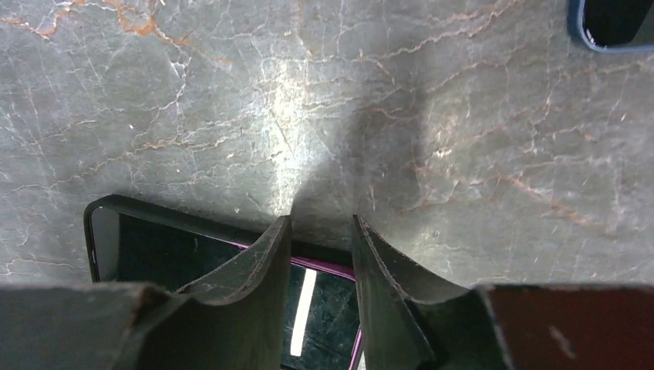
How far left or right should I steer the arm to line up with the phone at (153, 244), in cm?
8.2 cm to the left, roughly.

